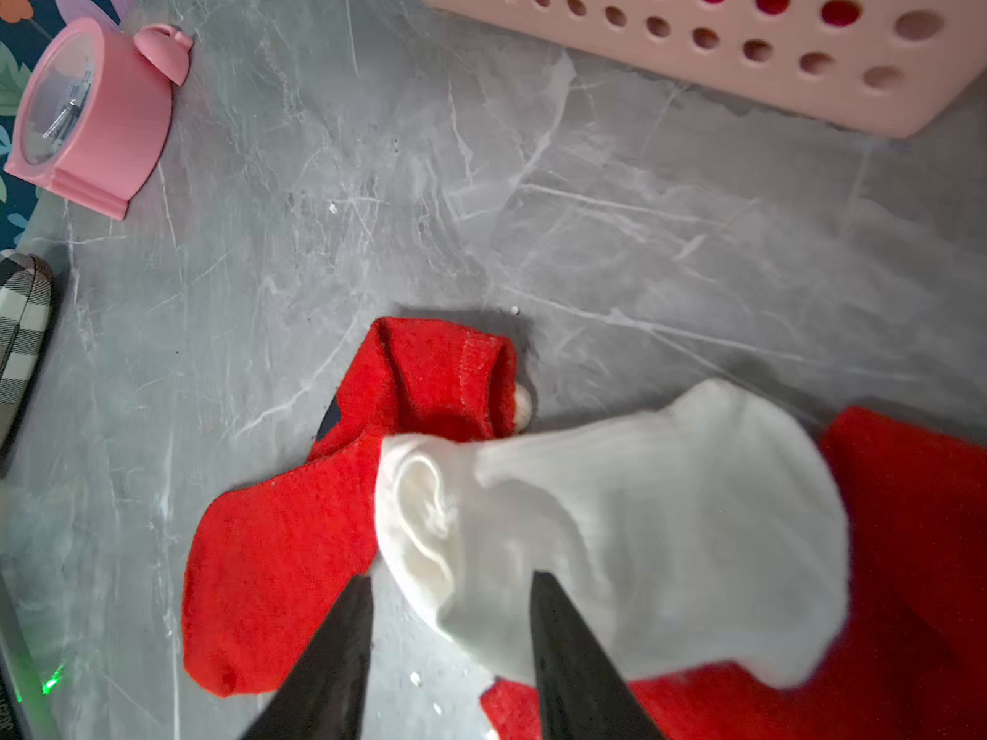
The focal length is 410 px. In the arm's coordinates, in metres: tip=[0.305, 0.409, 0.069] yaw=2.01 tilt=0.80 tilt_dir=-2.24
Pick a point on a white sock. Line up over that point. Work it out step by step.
White sock: pixel (677, 510)
Where the gripper would land: (468, 578)
Offset right in the image ≈ 0.051 m
Offset up in the image ≈ 0.017 m
Image right, in the arm's axes = (cos(yaw), sin(yaw)) = (cos(2.01), sin(2.01)) = (-0.425, 0.905)
Image up, in the arm's axes = (-sin(yaw), cos(yaw)) = (-0.905, -0.425)
Move = offset right × image right + offset up × image up = 0.051 × (-0.425, 0.905) + 0.017 × (-0.905, -0.425) = (-0.037, 0.039) m
New position = tip + move = (0.305, 0.409) + (-0.037, 0.039) = (0.268, 0.448) m
Length of the move = √((-0.037)² + 0.039²) = 0.054 m
Lined up to begin with (within 0.02 m)? 0.054 ≥ 0.02, so no
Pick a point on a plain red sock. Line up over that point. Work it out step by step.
Plain red sock: pixel (282, 546)
Where the gripper would land: (468, 578)
Offset right in the image ≈ -0.092 m
Offset up in the image ≈ -0.003 m
Image right, in the arm's axes = (cos(yaw), sin(yaw)) = (cos(2.01), sin(2.01)) = (-0.425, 0.905)
Image up, in the arm's axes = (-sin(yaw), cos(yaw)) = (-0.905, -0.425)
Move = offset right × image right + offset up × image up = -0.092 × (-0.425, 0.905) + (-0.003) × (-0.905, -0.425) = (0.042, -0.082) m
New position = tip + move = (0.305, 0.409) + (0.042, -0.082) = (0.347, 0.327) m
Length of the move = √(0.042² + (-0.082)²) = 0.092 m
Lined up to begin with (within 0.02 m)? 0.092 ≥ 0.02, so no
